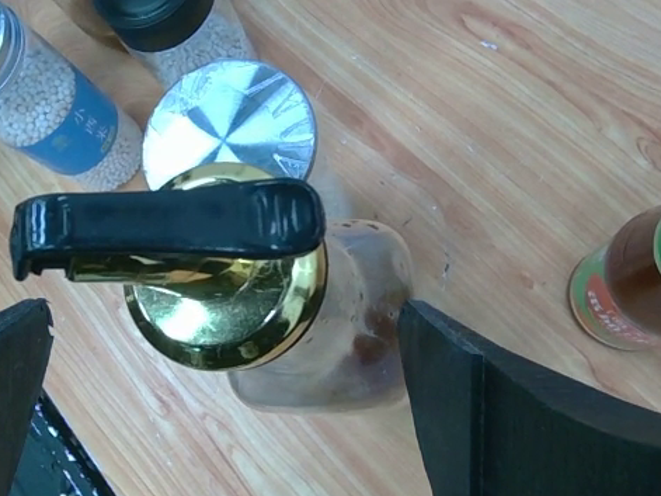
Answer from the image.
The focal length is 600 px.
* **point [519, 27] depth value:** 376 millimeters
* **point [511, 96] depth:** 368 millimeters
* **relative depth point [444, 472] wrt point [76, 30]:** -311 millimeters
